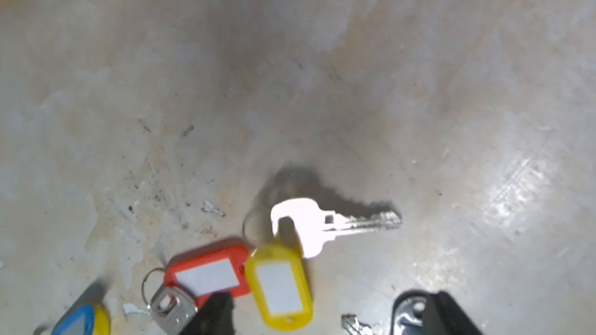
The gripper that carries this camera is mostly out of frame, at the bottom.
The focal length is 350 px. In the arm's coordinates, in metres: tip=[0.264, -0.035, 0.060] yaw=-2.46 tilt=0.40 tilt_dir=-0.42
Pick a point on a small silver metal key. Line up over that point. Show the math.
Small silver metal key: pixel (318, 223)
Spot straight below the gripper: (339, 229)
Error right in the image ≈ -0.009 m
Error up in the image ≈ 0.002 m
Image right, in the arm's axes = (cos(yaw), sin(yaw)) = (cos(-2.46), sin(-2.46)) = (-0.777, -0.630)
Image up, in the arm's axes = (-sin(yaw), cos(yaw)) = (0.630, -0.777)
Move = error right * image right + error up * image up = -0.009 * (-0.777, -0.630) + 0.002 * (0.630, -0.777) = (0.008, 0.004) m
Target = tip + move = (0.264, -0.035) + (0.008, 0.004) = (0.272, -0.031) m
Length of the move = sqrt(0.008^2 + 0.004^2) = 0.009 m
Already lined up (within 0.02 m)? 0.009 < 0.02, so yes
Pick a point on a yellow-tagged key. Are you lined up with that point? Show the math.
Yellow-tagged key: pixel (274, 267)
Spot straight below the gripper: (339, 229)
Error right in the image ≈ -0.024 m
Error up in the image ≈ -0.010 m
Image right, in the arm's axes = (cos(yaw), sin(yaw)) = (cos(-2.46), sin(-2.46)) = (-0.777, -0.630)
Image up, in the arm's axes = (-sin(yaw), cos(yaw)) = (0.630, -0.777)
Move = error right * image right + error up * image up = -0.024 * (-0.777, -0.630) + (-0.010) * (0.630, -0.777) = (0.012, 0.023) m
Target = tip + move = (0.264, -0.035) + (0.012, 0.023) = (0.276, -0.012) m
Length of the move = sqrt(0.012^2 + 0.023^2) = 0.026 m
Lined up (within 0.02 m)? 0.026 >= 0.02, so no
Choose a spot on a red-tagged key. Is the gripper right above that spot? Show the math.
Red-tagged key: pixel (209, 271)
Spot straight below the gripper: (339, 229)
Error right in the image ≈ -0.060 m
Error up in the image ≈ -0.023 m
Image right, in the arm's axes = (cos(yaw), sin(yaw)) = (cos(-2.46), sin(-2.46)) = (-0.777, -0.630)
Image up, in the arm's axes = (-sin(yaw), cos(yaw)) = (0.630, -0.777)
Move = error right * image right + error up * image up = -0.060 * (-0.777, -0.630) + (-0.023) * (0.630, -0.777) = (0.032, 0.056) m
Target = tip + move = (0.264, -0.035) + (0.032, 0.056) = (0.296, 0.021) m
Length of the move = sqrt(0.032^2 + 0.056^2) = 0.064 m
Lined up (within 0.02 m)? 0.064 >= 0.02, so no
